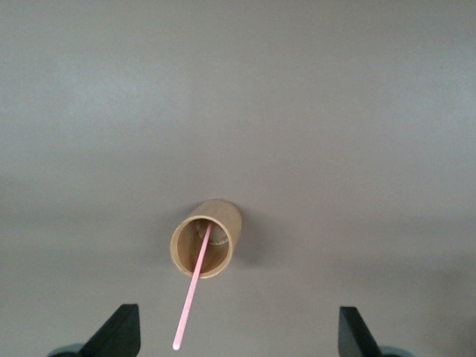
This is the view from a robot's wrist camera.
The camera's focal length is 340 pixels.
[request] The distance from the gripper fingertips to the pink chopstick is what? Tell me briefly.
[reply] It's 22.8 cm.
